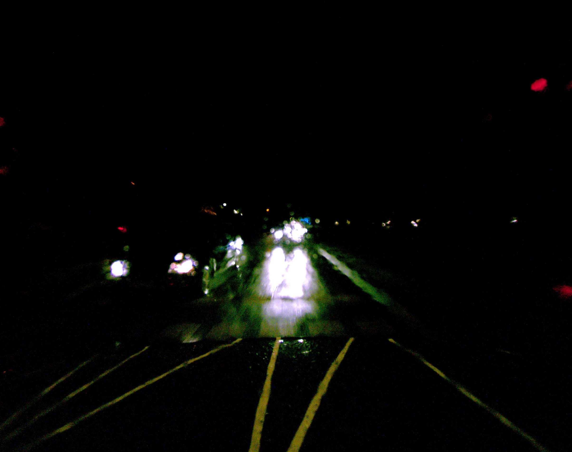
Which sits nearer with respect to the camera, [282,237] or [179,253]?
[179,253]

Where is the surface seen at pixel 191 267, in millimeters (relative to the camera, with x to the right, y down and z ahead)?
(-1889, 833, 4264)

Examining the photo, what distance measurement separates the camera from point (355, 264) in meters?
7.37

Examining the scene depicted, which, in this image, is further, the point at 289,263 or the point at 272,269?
the point at 289,263

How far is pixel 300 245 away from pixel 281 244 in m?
1.62

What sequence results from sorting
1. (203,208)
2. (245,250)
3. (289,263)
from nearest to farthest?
1. (289,263)
2. (245,250)
3. (203,208)

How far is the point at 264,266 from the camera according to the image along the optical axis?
8.46 metres

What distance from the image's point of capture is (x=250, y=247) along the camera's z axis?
1585 centimetres

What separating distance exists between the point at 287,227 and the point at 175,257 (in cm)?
1379

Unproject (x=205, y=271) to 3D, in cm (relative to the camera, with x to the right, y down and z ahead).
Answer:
(-186, 105, 494)

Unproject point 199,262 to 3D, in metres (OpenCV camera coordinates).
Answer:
(-1.76, 0.75, 4.35)

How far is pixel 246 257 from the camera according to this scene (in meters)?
10.8

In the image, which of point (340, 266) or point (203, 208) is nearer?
point (340, 266)

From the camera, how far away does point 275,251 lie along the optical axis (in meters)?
13.4

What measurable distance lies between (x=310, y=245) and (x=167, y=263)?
10584mm

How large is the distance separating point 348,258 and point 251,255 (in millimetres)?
5431

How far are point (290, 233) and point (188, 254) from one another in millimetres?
13285

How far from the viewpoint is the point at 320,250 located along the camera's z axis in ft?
40.2

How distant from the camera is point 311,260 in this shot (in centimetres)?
918

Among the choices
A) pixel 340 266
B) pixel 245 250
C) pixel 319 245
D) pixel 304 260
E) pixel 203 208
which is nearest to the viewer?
pixel 340 266

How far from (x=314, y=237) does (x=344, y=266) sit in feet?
38.5

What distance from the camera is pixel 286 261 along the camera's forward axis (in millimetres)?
8839

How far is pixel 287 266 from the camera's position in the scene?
8089 millimetres
